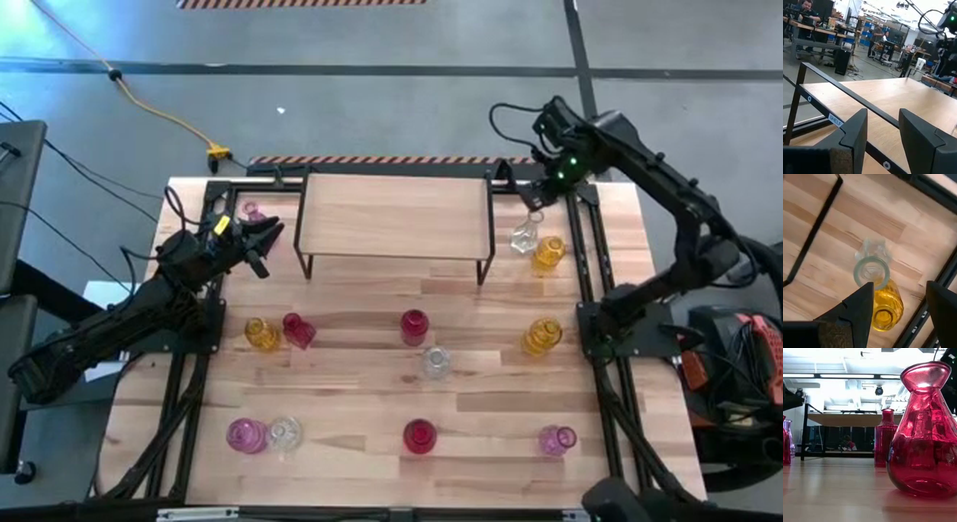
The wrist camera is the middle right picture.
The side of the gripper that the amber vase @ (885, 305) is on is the left.
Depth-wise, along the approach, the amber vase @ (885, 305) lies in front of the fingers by 3.2 inches.
